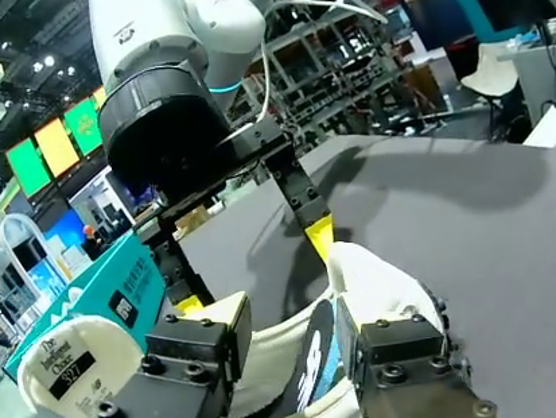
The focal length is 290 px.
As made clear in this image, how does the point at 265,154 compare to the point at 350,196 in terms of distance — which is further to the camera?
the point at 350,196

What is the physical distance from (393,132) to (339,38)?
107.4cm

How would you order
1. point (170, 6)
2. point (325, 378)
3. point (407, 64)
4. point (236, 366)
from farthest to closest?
1. point (407, 64)
2. point (170, 6)
3. point (325, 378)
4. point (236, 366)

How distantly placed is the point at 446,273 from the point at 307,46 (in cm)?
232.7

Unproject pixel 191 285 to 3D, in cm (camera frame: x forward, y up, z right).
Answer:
(19.2, -5.4, -6.2)

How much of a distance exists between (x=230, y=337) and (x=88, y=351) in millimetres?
95

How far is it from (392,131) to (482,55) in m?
1.208

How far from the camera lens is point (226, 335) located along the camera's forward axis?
0.083m

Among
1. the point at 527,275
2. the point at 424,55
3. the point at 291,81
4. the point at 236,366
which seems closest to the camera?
the point at 236,366

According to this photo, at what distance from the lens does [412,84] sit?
8.937 feet

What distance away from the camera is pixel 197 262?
0.627 m

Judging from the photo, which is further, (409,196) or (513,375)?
(409,196)

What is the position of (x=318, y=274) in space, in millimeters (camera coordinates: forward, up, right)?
(335, -79, 47)

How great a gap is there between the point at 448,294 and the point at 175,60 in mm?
287

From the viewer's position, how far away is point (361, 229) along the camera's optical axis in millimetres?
361

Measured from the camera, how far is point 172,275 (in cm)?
19.4

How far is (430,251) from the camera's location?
24.9 centimetres

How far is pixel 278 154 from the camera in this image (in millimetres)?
187

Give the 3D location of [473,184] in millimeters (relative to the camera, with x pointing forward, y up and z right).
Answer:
(283, 27, 232)

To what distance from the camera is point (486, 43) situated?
145.1cm

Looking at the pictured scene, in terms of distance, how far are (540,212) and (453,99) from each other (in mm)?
3228

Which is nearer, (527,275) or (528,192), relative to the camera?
(527,275)

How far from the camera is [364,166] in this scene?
541 millimetres
